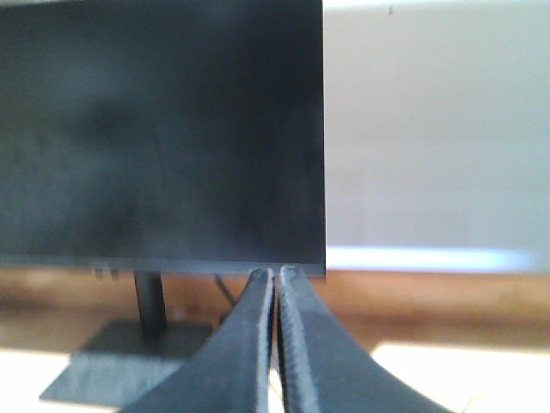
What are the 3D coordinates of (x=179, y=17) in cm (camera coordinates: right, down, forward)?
(-9.7, -17.8, 43.4)

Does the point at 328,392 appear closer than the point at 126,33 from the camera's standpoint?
Yes

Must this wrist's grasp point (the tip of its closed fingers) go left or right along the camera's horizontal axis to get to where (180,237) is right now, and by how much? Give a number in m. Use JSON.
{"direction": "left", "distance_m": 0.108}

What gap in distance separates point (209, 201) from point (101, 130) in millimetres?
144

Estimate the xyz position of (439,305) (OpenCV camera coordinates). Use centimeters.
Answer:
(24.9, 17.1, 64.9)

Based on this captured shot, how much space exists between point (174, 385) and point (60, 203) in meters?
0.503

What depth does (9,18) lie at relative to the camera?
0.466 metres

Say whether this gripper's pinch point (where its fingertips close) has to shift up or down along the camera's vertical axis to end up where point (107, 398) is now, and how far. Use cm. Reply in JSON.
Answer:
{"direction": "down", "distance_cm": 21.9}

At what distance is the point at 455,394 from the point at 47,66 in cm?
60.3

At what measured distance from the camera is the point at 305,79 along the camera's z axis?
0.426 m

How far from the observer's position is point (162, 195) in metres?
0.482

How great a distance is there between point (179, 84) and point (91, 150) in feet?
0.426

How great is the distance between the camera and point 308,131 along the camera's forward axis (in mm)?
437

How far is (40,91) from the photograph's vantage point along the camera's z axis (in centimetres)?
47.9

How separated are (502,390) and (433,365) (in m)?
0.081

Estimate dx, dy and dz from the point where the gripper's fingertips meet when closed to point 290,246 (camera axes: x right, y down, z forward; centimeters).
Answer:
(1.8, 2.9, 34.9)

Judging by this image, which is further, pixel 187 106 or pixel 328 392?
pixel 187 106

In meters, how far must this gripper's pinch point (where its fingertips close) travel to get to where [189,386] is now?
0.058

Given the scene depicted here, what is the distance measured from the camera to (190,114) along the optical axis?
455mm

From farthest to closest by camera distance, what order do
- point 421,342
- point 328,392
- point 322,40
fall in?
point 421,342 → point 322,40 → point 328,392

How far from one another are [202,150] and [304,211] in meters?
0.129

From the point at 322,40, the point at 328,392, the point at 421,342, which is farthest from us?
the point at 421,342

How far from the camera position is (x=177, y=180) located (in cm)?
47.4

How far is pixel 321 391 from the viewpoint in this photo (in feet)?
0.208

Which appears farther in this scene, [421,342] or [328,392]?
[421,342]

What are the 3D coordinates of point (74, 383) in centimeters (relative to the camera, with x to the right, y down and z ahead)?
(-25.7, 24.4, 55.1)

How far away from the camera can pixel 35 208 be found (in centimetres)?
51.4
